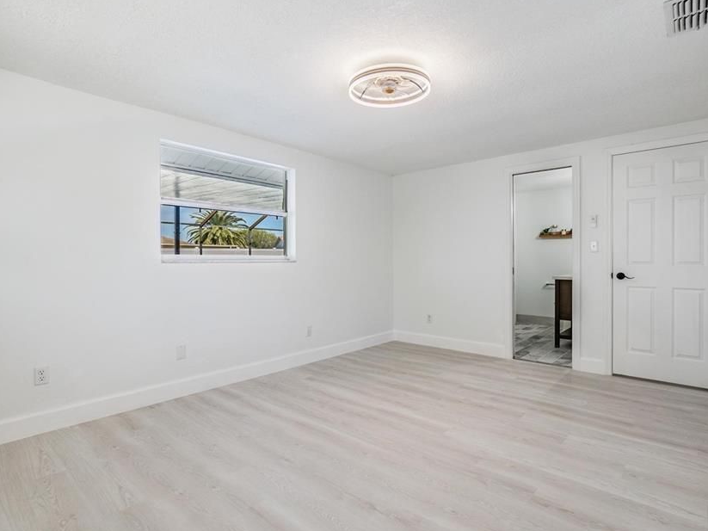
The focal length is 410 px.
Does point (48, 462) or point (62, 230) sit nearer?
point (48, 462)

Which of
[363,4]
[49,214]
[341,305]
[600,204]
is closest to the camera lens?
[363,4]

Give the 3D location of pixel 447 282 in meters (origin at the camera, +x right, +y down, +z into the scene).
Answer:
(1.24, 0.23, 5.27)

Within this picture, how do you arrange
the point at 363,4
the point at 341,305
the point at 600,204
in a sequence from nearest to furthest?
1. the point at 363,4
2. the point at 600,204
3. the point at 341,305

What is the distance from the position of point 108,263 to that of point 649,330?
4.75 m

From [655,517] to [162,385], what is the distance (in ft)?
11.1

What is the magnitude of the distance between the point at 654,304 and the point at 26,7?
5.01 m

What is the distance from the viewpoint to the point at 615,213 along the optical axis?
393 centimetres

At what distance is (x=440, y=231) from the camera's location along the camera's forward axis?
5348 millimetres

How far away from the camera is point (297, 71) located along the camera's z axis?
8.69ft

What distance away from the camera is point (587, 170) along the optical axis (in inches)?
162

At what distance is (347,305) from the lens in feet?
16.9

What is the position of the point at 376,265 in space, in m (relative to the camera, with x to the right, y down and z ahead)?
(0.32, 0.00, 5.60)

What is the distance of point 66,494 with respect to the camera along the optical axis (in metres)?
2.05

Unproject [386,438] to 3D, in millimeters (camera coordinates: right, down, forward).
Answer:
(217, 1124, 2620)

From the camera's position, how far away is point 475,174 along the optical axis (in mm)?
4992

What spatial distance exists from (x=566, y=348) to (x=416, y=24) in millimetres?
4604

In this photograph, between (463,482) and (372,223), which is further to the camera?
(372,223)

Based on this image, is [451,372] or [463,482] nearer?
[463,482]

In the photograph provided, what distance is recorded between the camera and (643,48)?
7.62ft

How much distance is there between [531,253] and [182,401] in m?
6.13

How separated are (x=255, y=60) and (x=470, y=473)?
2.70m

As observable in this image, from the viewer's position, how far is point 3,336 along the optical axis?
106 inches
